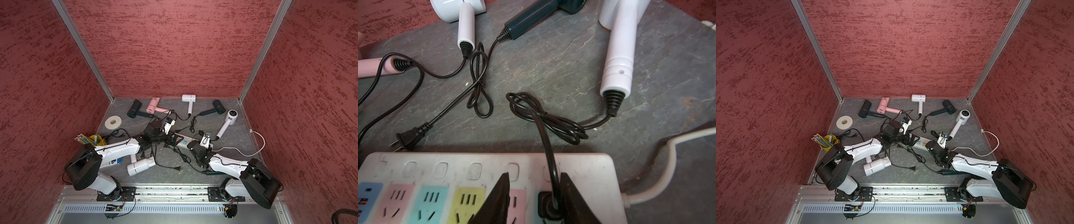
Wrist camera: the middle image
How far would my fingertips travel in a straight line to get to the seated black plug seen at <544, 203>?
35 millimeters
